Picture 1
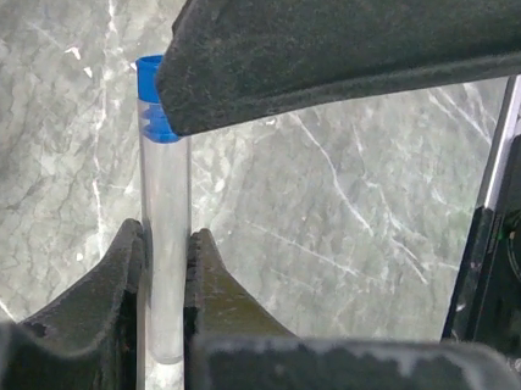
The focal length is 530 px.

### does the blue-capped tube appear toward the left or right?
Left

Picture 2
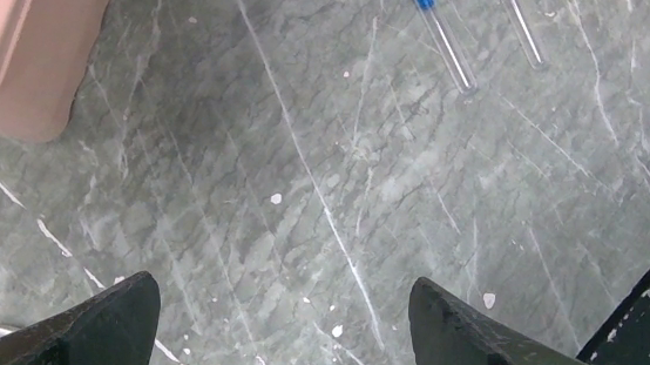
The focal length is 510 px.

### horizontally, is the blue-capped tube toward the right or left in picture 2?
Right

